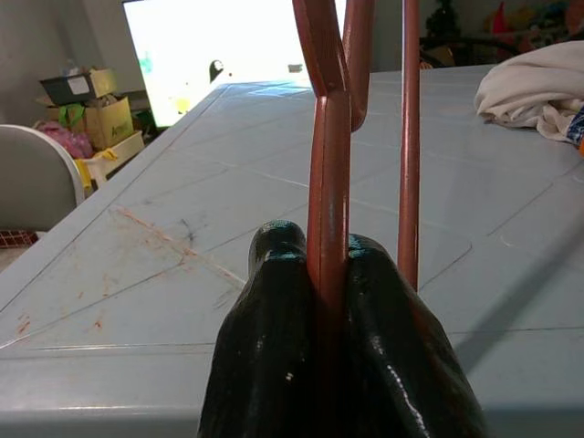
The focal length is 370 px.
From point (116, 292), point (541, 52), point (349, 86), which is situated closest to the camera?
point (349, 86)

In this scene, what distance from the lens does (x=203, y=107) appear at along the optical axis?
69.3 cm

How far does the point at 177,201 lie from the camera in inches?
12.47

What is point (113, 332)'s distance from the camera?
0.585ft

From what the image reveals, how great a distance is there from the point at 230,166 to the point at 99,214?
0.135 m

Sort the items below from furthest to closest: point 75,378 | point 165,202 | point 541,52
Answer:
point 541,52 > point 165,202 > point 75,378

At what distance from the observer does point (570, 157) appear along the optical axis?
0.984 ft

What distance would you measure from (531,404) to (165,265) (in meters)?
0.194

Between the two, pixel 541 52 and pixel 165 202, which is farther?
pixel 541 52

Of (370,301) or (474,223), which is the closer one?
(370,301)

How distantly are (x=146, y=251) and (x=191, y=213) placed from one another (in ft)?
0.183

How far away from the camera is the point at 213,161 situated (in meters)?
0.401

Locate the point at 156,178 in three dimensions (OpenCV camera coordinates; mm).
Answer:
(-141, -43, 374)

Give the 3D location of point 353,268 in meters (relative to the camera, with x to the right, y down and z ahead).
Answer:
(0.011, 0.009, 0.071)

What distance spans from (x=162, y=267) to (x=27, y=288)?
0.258 feet

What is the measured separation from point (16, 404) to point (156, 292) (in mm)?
75

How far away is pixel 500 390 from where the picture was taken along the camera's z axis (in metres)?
0.126

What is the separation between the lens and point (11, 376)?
15.9cm

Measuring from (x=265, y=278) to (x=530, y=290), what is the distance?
0.152 meters

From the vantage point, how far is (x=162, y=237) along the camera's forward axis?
260 millimetres

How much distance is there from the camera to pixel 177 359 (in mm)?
159

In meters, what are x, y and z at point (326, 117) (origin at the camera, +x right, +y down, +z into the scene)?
(0.007, -0.022, 0.079)

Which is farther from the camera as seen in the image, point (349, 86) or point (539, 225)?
point (539, 225)
